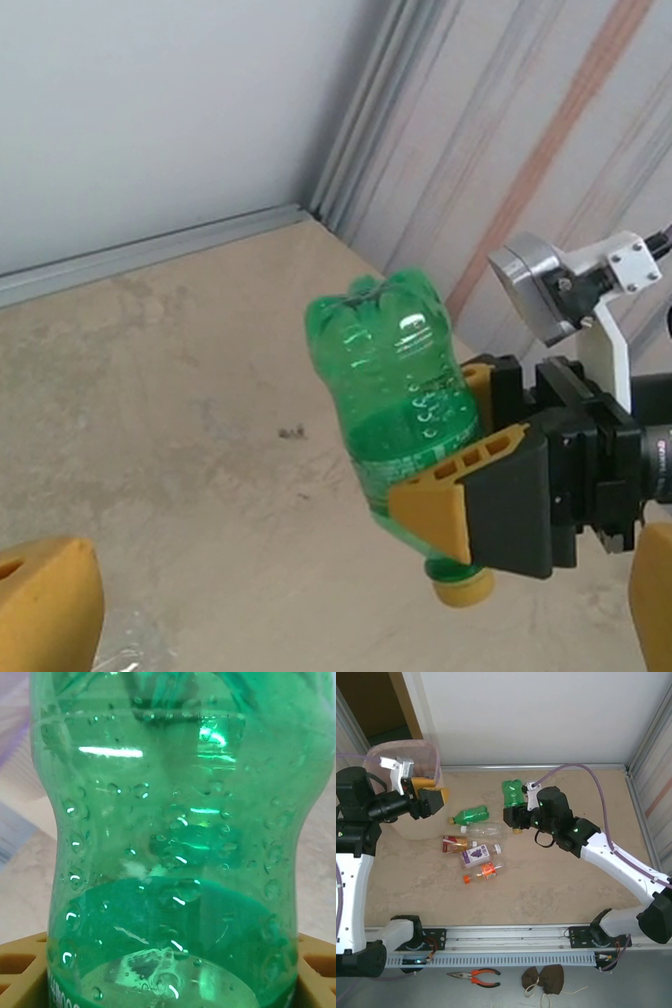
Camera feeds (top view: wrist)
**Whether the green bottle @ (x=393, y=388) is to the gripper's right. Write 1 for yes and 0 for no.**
1

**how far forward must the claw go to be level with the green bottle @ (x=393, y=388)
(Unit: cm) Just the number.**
18.1

